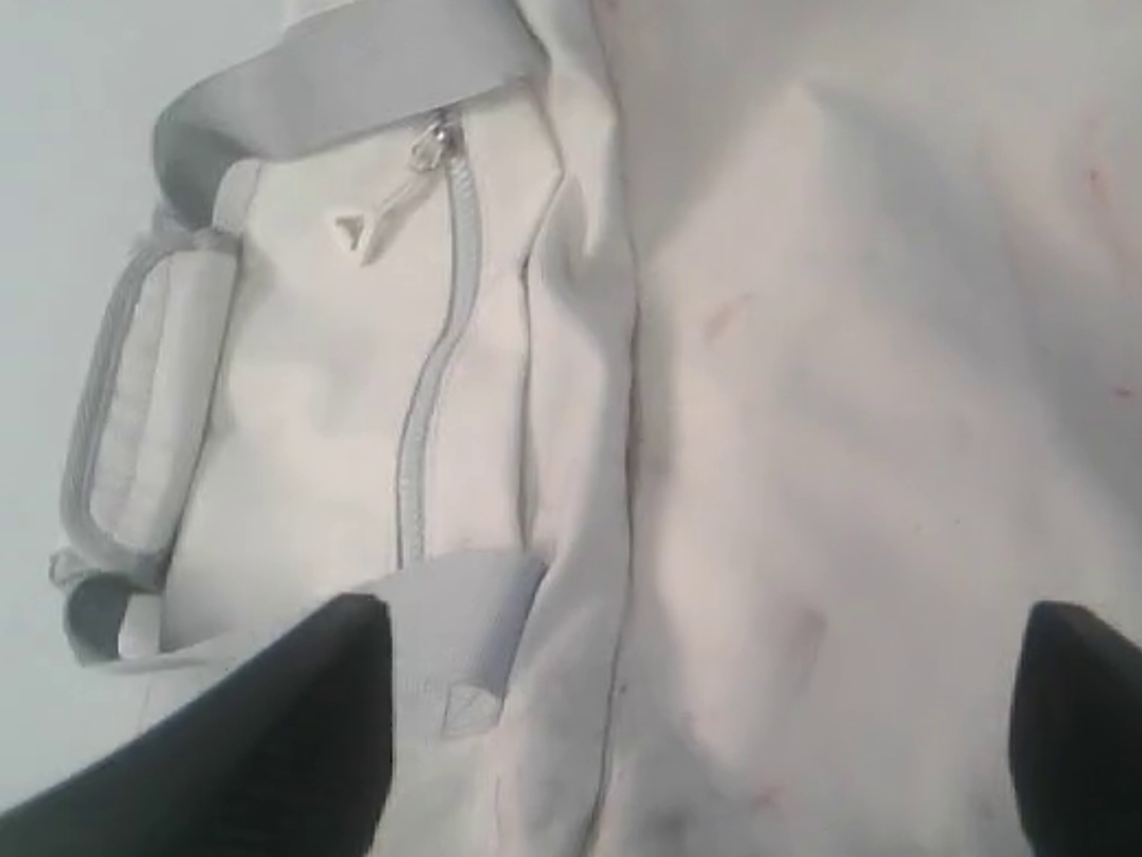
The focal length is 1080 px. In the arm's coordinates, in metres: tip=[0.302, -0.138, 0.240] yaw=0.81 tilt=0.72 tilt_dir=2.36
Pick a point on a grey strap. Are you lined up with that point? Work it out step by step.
Grey strap: at (441, 40)
Where the gripper would land if lowered straight down: (691, 731)
Offset right in the picture: about -0.078 m
Offset up in the picture: about 0.203 m
Picture right, in the arm's axes = (cos(yaw), sin(yaw)) = (cos(0.81), sin(0.81)) = (0.689, 0.724)
Picture up, in the arm's axes = (-sin(yaw), cos(yaw)) = (-0.724, 0.689)
Move = offset right * picture right + offset up * picture up = -0.078 * (0.689, 0.724) + 0.203 * (-0.724, 0.689) = (-0.201, 0.083) m
Goal = tip + move = (0.302, -0.138) + (-0.201, 0.083) = (0.101, -0.055) m
Distance to move = sqrt((-0.201)^2 + 0.083^2) = 0.217 m
Lined up (within 0.02 m)? 0.217 >= 0.02, so no
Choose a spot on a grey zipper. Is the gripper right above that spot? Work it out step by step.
Grey zipper: at (465, 222)
Where the gripper would land if lowered straight down: (691, 731)
Offset right in the picture: about -0.071 m
Offset up in the picture: about 0.152 m
Picture right, in the arm's axes = (cos(yaw), sin(yaw)) = (cos(0.81), sin(0.81)) = (0.689, 0.724)
Picture up, in the arm's axes = (-sin(yaw), cos(yaw)) = (-0.724, 0.689)
Move = offset right * picture right + offset up * picture up = -0.071 * (0.689, 0.724) + 0.152 * (-0.724, 0.689) = (-0.159, 0.053) m
Goal = tip + move = (0.302, -0.138) + (-0.159, 0.053) = (0.143, -0.085) m
Distance to move = sqrt((-0.159)^2 + 0.053^2) = 0.168 m
Lined up (within 0.02 m)? 0.168 >= 0.02, so no
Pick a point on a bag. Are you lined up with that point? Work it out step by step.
Bag: at (617, 200)
Where the gripper would land if lowered straight down: (691, 731)
Offset right in the picture: about -0.024 m
Offset up in the picture: about 0.157 m
Picture right, in the arm's axes = (cos(yaw), sin(yaw)) = (cos(0.81), sin(0.81)) = (0.689, 0.724)
Picture up, in the arm's axes = (-sin(yaw), cos(yaw)) = (-0.724, 0.689)
Move = offset right * picture right + offset up * picture up = -0.024 * (0.689, 0.724) + 0.157 * (-0.724, 0.689) = (-0.130, 0.091) m
Goal = tip + move = (0.302, -0.138) + (-0.130, 0.091) = (0.172, -0.047) m
Distance to move = sqrt((-0.130)^2 + 0.091^2) = 0.159 m
Lined up (within 0.02 m)? 0.159 >= 0.02, so no
